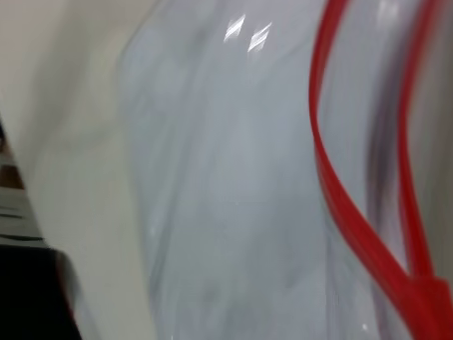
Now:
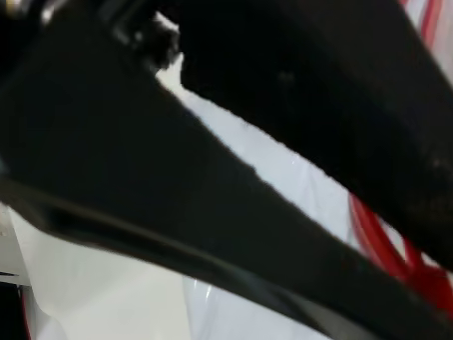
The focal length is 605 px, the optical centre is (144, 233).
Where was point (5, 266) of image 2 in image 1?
[33, 230]
